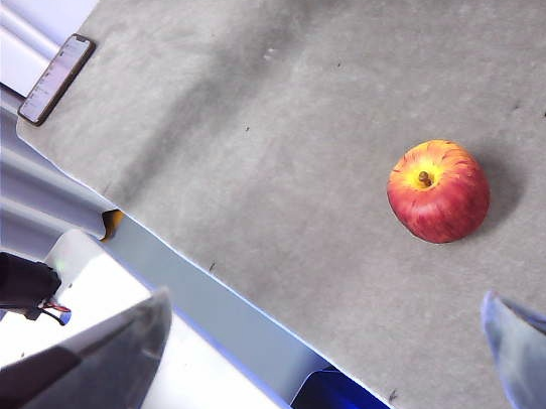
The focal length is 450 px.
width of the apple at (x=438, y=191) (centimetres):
7.5
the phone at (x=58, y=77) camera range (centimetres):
73.3
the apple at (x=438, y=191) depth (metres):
0.309
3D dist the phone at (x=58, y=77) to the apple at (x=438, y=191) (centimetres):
69.5
